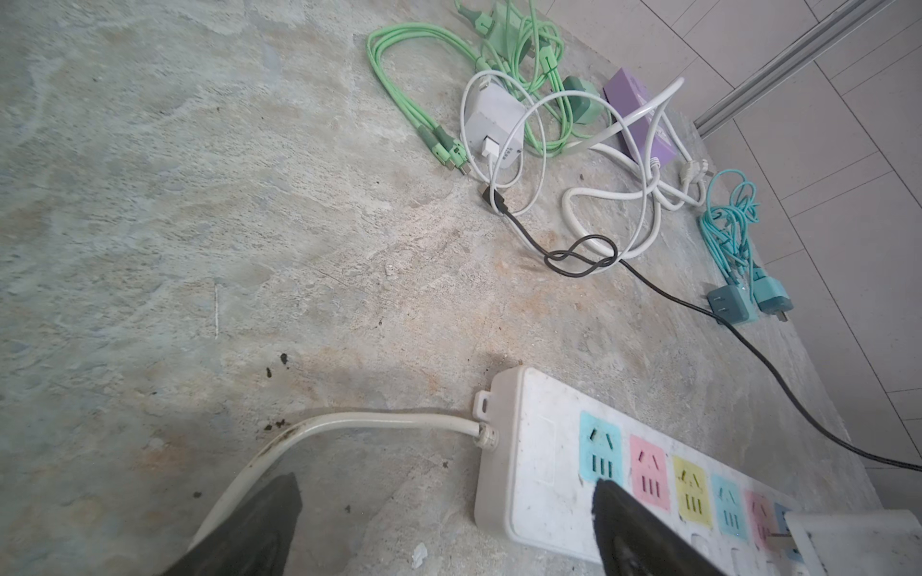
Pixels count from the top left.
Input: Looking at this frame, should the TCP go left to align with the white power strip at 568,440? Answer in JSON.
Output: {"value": false}
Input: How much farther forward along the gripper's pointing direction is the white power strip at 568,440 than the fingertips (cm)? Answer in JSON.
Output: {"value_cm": 6.2}
